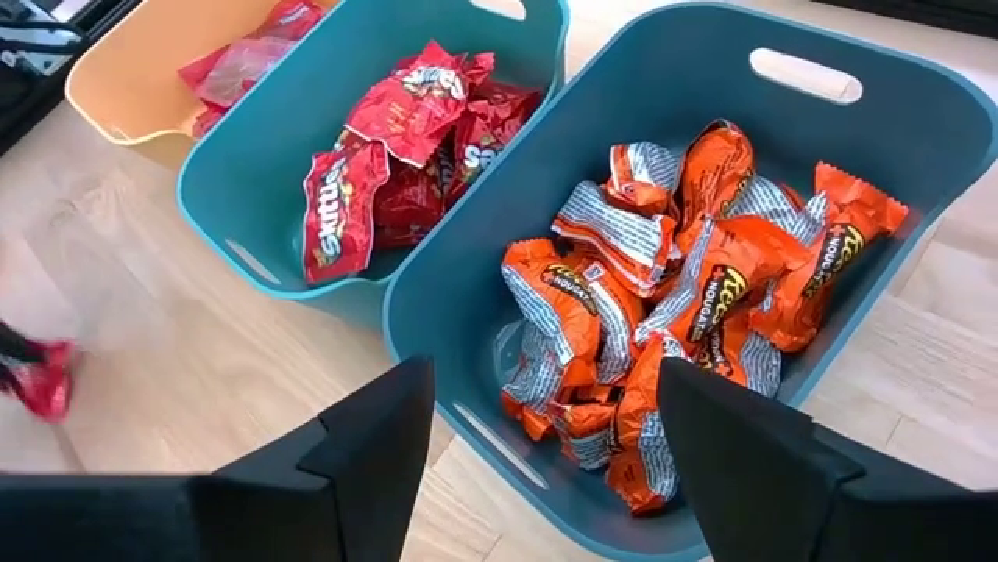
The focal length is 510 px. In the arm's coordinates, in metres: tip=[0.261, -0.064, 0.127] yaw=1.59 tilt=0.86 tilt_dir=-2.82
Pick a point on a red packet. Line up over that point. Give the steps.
Red packet: at (329, 211)
Where the gripper would land: (614, 442)
Gap right in the image ~ -0.135 m
Gap up in the image ~ 0.120 m
Image right, in the arm's axes = (cos(yaw), sin(yaw)) = (cos(1.59), sin(1.59)) = (-0.019, 1.000)
Image up, in the arm's axes = (-sin(yaw), cos(yaw)) = (-1.000, -0.019)
Move = gap right * image right + gap up * image up = -0.135 * (-0.019, 1.000) + 0.120 * (-1.000, -0.019) = (-0.117, -0.137) m
New position = tip + move = (0.261, -0.064) + (-0.117, -0.137) = (0.144, -0.201) m
Length of the move = sqrt((-0.117)**2 + (-0.137)**2) = 0.180 m
Lined up before moving (within 0.02 m)? 0.180 >= 0.02, so no
